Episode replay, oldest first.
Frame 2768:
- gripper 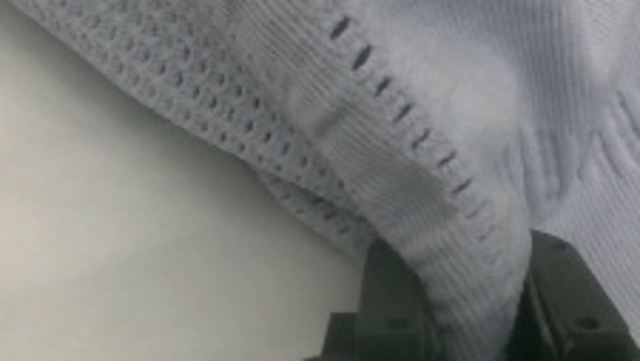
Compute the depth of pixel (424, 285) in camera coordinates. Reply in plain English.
Estimated at 8.5 centimeters.
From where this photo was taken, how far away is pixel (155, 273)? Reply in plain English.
Pixel (155, 273) sits about 11.2 centimeters away.
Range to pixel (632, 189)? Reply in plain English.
9.9 centimeters, roughly.
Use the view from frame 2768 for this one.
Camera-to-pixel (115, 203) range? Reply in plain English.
Roughly 11.5 centimeters.
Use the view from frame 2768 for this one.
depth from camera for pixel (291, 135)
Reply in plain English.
Depth: 9.3 centimeters.
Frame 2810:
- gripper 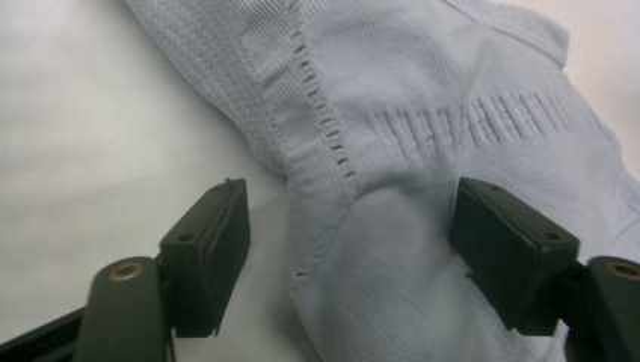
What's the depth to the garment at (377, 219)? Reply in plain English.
Close to 8.2 centimeters.
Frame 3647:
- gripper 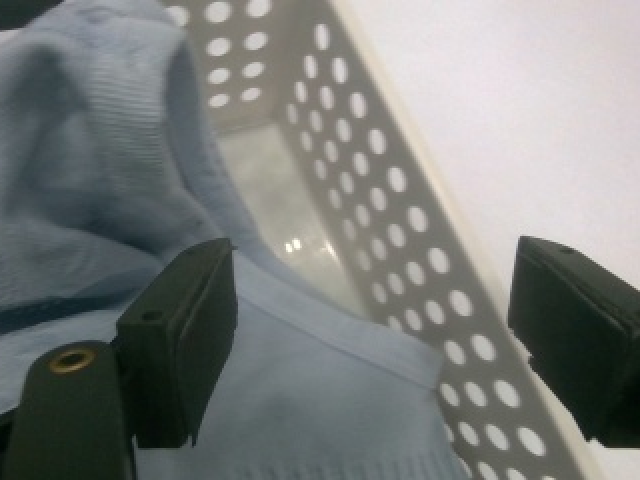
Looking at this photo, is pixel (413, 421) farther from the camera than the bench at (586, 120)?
no
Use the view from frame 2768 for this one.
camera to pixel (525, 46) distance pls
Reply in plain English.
Estimated at 9.2 centimeters.
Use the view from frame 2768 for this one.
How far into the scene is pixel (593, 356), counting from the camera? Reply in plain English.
About 6.9 centimeters from the camera.
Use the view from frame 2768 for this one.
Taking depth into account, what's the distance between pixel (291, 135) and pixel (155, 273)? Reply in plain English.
Estimated: 3.9 centimeters.
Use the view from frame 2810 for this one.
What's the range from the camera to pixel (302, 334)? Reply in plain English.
Maybe 11.2 centimeters.
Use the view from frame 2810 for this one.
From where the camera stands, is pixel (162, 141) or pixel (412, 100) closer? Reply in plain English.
Pixel (412, 100) is the nearer one.
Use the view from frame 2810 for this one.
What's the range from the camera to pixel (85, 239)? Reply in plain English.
Its depth is about 10.1 centimeters.
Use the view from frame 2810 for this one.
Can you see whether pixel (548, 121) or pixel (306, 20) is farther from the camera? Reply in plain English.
Pixel (548, 121) is the farther one.
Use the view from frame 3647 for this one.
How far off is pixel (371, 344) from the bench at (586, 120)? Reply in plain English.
Close to 22.9 centimeters.
